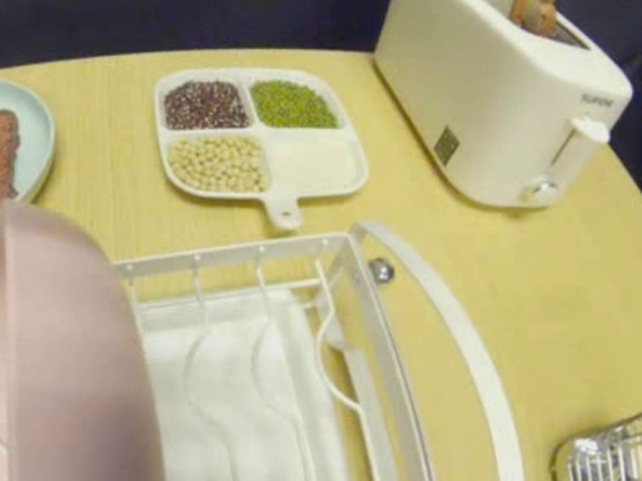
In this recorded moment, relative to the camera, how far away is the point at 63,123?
1.379 ft

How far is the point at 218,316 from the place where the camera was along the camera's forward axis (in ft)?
1.063

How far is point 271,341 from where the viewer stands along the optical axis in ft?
1.061

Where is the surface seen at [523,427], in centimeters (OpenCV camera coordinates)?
(15.7, 13.6, 33.4)

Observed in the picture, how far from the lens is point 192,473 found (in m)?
0.261

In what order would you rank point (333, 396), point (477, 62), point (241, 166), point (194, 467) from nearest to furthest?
point (194, 467) < point (333, 396) < point (477, 62) < point (241, 166)

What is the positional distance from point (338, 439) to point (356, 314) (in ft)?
0.313

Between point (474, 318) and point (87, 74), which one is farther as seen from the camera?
point (87, 74)

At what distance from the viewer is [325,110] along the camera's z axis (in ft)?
1.563

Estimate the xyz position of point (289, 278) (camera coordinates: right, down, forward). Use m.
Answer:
(-0.022, 0.029, 0.357)

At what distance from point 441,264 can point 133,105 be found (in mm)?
306

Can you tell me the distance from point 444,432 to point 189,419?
16.7cm

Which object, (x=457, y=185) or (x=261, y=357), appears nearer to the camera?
(x=261, y=357)

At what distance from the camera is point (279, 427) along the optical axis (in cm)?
29.1

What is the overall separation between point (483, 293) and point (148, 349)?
0.255m

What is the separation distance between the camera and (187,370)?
0.294m

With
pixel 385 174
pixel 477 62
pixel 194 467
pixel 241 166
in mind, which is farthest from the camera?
pixel 385 174

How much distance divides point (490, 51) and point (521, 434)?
0.292 meters

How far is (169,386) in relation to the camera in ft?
0.948

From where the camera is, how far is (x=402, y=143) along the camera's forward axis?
0.486 m

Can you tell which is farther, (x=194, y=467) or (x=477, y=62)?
(x=477, y=62)

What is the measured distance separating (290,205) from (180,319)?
12.9 cm

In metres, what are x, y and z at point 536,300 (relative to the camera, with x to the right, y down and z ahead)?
(0.184, 0.045, 0.407)
